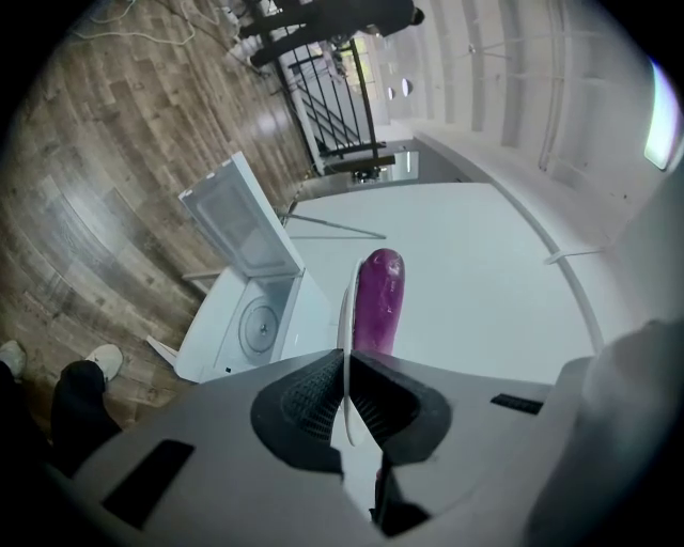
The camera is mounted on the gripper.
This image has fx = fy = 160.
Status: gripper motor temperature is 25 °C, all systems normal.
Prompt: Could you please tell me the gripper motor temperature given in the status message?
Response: The gripper motor temperature is 25 °C.

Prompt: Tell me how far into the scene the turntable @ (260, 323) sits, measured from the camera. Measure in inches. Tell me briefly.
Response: The turntable @ (260, 323) has a depth from the camera of 22.2 inches.

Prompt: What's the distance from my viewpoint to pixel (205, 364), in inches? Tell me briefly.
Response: From the viewpoint of this photo, pixel (205, 364) is 13.5 inches away.

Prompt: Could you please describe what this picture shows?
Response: A gripper holds a thin white object edge-on beside a purple eggplant, with an open white microwave and a white table nearby in a room with a wood-look floor.

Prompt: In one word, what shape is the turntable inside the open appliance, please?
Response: Round

